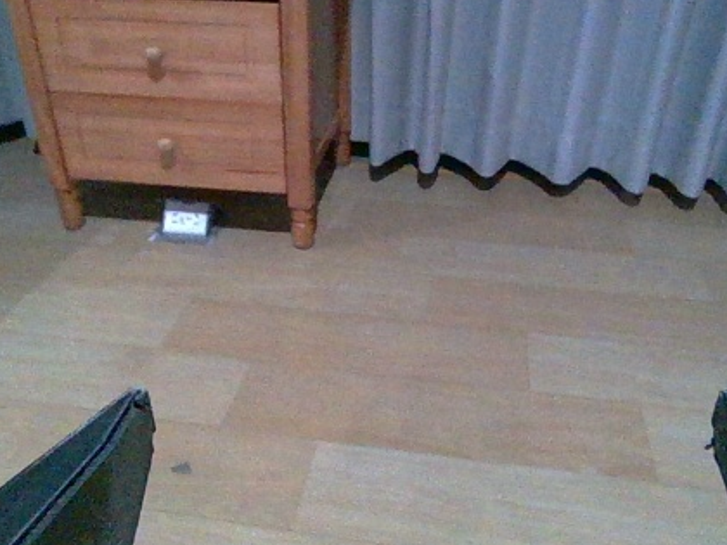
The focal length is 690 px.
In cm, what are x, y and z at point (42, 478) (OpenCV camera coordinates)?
(-3.7, 2.4, 8.0)

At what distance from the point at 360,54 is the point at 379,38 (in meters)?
0.065

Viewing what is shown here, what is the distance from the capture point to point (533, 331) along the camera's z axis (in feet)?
3.301

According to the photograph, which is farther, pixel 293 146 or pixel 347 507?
pixel 293 146

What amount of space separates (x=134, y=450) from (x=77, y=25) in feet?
3.389

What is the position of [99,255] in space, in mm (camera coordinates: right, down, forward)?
(-444, -29, 1165)

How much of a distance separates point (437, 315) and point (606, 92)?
522mm

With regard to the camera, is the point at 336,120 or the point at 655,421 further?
the point at 336,120

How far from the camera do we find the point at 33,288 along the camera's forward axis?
42.60 inches

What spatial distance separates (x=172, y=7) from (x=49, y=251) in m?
0.485

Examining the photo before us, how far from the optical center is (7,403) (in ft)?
2.816

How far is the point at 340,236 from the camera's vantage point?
1229mm

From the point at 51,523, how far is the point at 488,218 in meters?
1.243

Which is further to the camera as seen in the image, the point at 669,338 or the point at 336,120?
the point at 336,120

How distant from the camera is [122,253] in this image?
46.10 inches

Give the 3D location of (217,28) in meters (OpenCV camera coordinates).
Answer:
(-0.202, -0.338, 0.949)

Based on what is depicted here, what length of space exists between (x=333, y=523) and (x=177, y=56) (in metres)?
0.666

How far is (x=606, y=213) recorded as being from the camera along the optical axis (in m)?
1.296

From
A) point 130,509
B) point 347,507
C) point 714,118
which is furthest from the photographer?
point 714,118

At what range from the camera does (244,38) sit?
0.949 meters

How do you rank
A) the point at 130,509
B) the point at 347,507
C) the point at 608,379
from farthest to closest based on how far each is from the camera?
1. the point at 608,379
2. the point at 347,507
3. the point at 130,509

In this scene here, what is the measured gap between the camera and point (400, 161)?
1.495m

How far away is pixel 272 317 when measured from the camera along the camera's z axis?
102.8 centimetres
